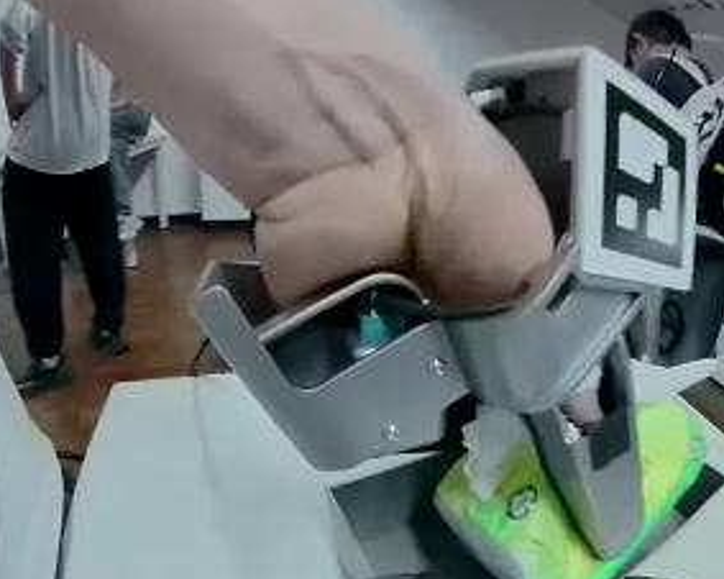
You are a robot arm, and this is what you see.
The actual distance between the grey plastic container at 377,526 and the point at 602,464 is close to 15.4 centimetres.
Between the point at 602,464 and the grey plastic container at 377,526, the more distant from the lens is the grey plastic container at 377,526.
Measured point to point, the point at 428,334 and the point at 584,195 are 6.4 centimetres apart.
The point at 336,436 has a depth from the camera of 12.1 centimetres.
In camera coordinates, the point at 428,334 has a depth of 12.0 centimetres.
